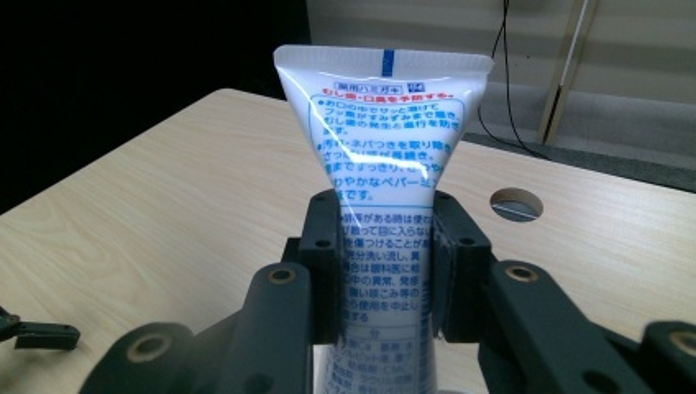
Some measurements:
What's the camera depth reading for the tube located at (381, 123) in meters? The z-distance from the camera to the tube located at (381, 123) is 0.094 meters.
Tell me the distance from the camera to point (652, 59). [meters] Point (652, 59) has a depth from the camera of 1.084 meters.
Give an estimate of the distance between the tube located at (381, 123) and point (652, 59). [meters] From the tube located at (381, 123) to point (652, 59) it is 1.411 meters.
